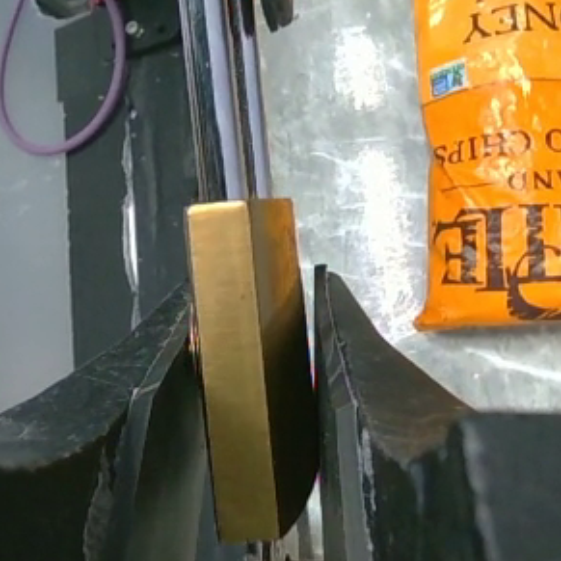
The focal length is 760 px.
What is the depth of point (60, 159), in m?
0.564
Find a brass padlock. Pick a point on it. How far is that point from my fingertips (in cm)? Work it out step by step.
Where the fingertips would meet: at (262, 288), depth ~ 14.9 cm
Brass padlock: at (261, 405), depth ~ 10.3 cm
Ahead = object depth - fingertip depth = 10.3 - 14.9 = -4.6 cm
Right of the fingertips ~ 0.1 cm
Down from the fingertips ~ 1.0 cm
Total distance = sqrt(ahead**2 + right**2 + down**2) = sqrt((-4.6)**2 + 0.1**2 + 1.0**2) = 4.7 cm
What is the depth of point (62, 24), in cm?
59.8
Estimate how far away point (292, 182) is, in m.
0.486
